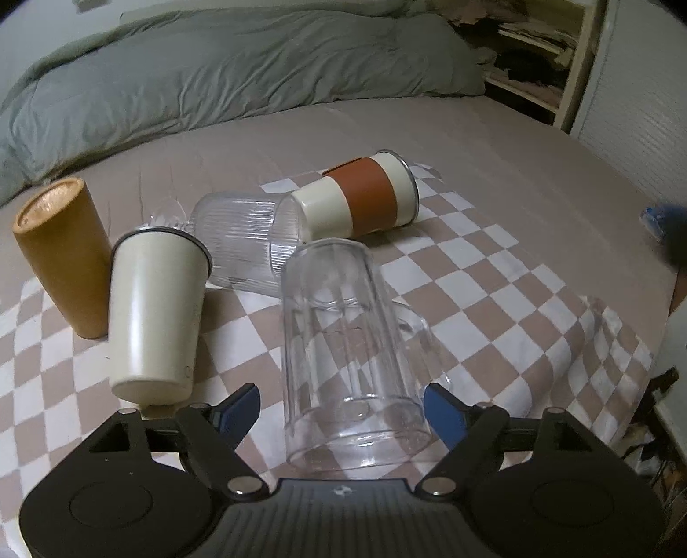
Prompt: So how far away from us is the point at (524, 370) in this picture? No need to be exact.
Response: Approx. 232 millimeters

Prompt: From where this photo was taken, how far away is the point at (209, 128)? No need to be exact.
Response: Approx. 738 millimeters

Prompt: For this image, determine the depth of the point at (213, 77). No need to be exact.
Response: Approx. 711 millimeters

